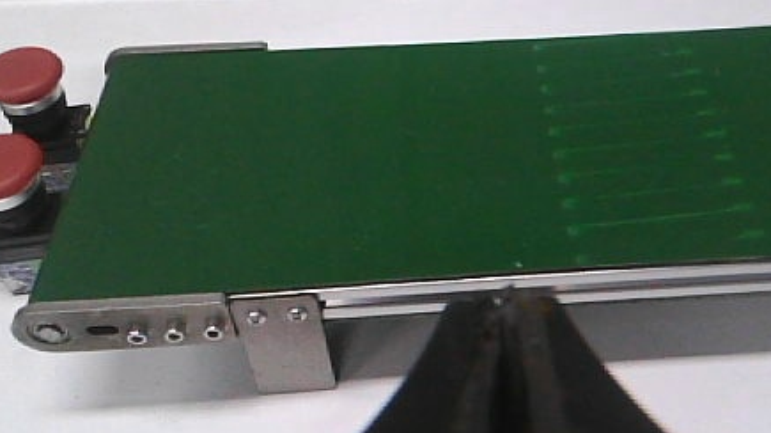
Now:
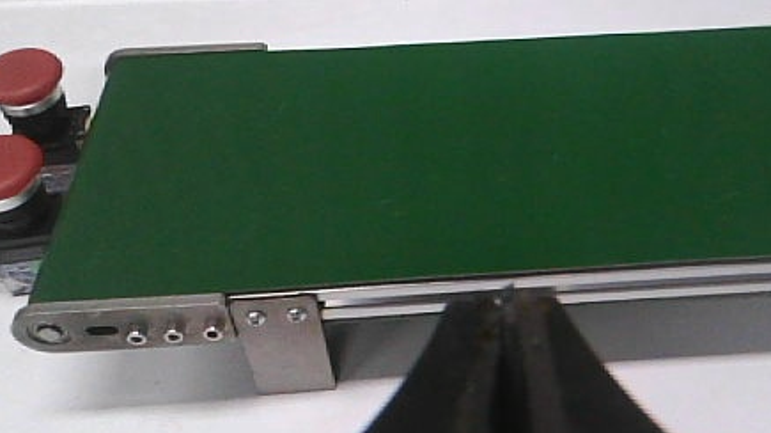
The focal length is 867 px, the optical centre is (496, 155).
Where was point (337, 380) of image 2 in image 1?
[338, 380]
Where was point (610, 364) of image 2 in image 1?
[610, 364]
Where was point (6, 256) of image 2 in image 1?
[6, 255]
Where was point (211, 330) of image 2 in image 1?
[212, 330]
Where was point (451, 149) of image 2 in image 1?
[451, 149]
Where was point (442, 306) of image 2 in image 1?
[441, 305]
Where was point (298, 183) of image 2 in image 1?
[298, 183]
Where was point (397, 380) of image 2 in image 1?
[397, 380]
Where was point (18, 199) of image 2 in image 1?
[18, 198]
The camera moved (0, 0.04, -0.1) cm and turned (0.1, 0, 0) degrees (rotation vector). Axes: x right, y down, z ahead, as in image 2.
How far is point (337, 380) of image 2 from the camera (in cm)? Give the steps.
Same point in image 1: (338, 380)
Lens distortion: small
Corrected for the turn = (338, 380) rotated by (-0.1, 0, 0) degrees = (338, 382)
Parallax in y = 382 - 380 = 2 px, too small to triangulate
Depth by eye: about 38.9 cm
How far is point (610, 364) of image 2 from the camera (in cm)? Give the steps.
Same point in image 1: (610, 364)
Lens distortion: small
Corrected for the turn = (610, 364) rotated by (-0.1, 0, 0) degrees = (610, 366)
Parallax in y = 366 - 364 = 2 px, too small to triangulate
Depth by eye: about 39.8 cm
